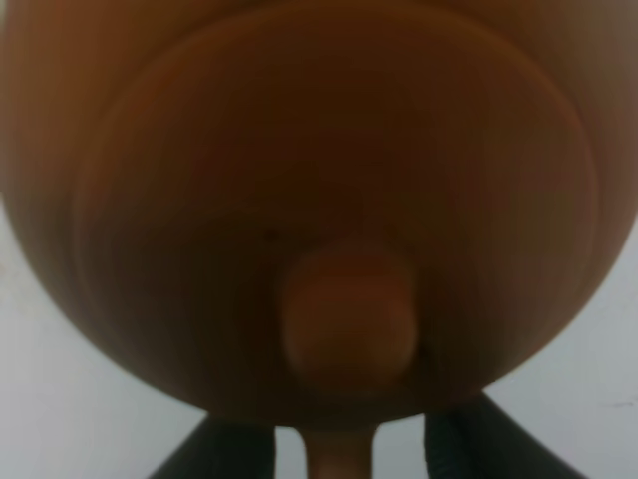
camera-to-surface at (92, 417) distance = 19 cm
distance from camera to the surface at (467, 449) = 9 cm
the surface at (20, 460) z-depth = 20 cm
the surface at (152, 423)/the surface at (22, 281) farther from lens = the surface at (152, 423)
the surface at (152, 423) to the surface at (616, 321) dist = 14 cm
d(the surface at (597, 424), the surface at (20, 460)) = 19 cm
the surface at (597, 424) depth (from camera) = 20 cm
camera-to-surface at (616, 321) distance = 18 cm
